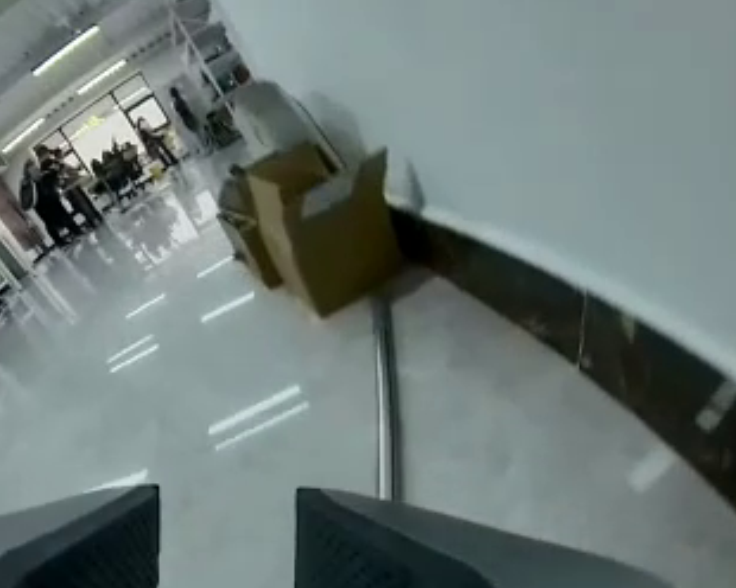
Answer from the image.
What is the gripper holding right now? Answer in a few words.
Nothing, it is empty.

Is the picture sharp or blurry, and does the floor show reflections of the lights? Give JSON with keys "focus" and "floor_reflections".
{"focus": "blurry", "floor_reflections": true}

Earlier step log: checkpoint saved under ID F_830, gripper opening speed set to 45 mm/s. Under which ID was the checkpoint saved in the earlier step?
The checkpoint was saved under ID F_830.

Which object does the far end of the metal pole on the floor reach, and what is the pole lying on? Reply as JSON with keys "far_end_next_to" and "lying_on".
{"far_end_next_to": "cardboard box", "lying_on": "floor"}

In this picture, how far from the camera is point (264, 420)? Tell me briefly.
Approximately 41.0 cm.

